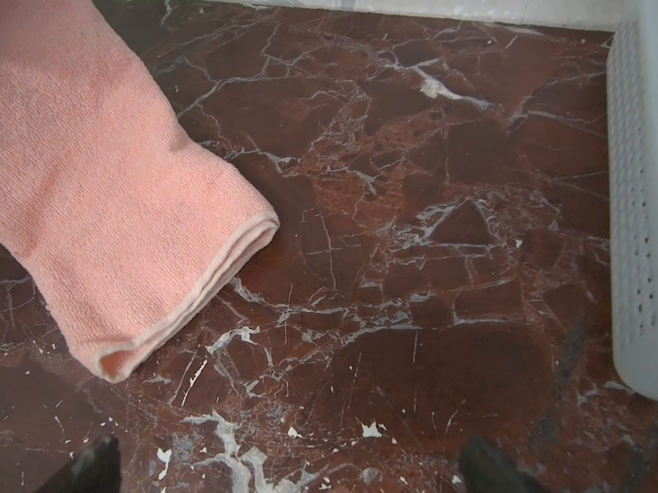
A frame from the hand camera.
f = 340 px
- Work out how far the spot at pixel column 2, row 324 is from the camera's viewpoint. Use cm. Round it. Use a full sentence.
- The depth at the spot at pixel column 2, row 324 is 27 centimeters.
- Is the spot at pixel column 12, row 297 less than 20 centimeters from the camera?
- Nope.
- camera to the spot at pixel column 325, row 370 distance pls
Use cm. Round it. Use a full sentence.
- The distance between the camera and the spot at pixel column 325, row 370 comes out to 24 centimeters.
- Determine whether the spot at pixel column 196, row 473 is located at a distance greater than 40 centimeters from the camera.
- Nope.
- Which is the more faraway one, the spot at pixel column 381, row 321 or the spot at pixel column 331, row 71? Use a full sentence.
- Of the spot at pixel column 381, row 321 and the spot at pixel column 331, row 71, the one with the larger depth is the spot at pixel column 331, row 71.
